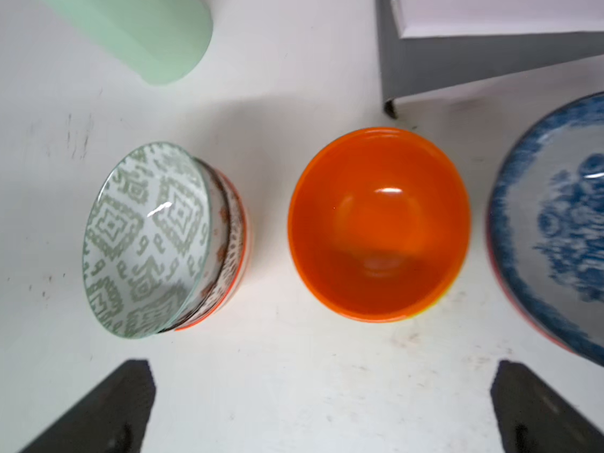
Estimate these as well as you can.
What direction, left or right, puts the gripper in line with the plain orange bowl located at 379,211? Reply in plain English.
With respect to the fingers, the plain orange bowl located at 379,211 is located on the right.
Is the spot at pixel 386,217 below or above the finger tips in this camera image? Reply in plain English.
In the camera image, the spot at pixel 386,217 is above the finger tips.
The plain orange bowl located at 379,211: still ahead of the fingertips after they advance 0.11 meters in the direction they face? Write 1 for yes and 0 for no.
1
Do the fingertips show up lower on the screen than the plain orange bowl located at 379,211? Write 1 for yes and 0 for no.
1.
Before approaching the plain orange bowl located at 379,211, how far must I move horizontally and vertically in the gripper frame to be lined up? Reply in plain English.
To center the plain orange bowl located at 379,211 on the tool axis, the gripper moves 0.046 meters right and 0.054 meters down.
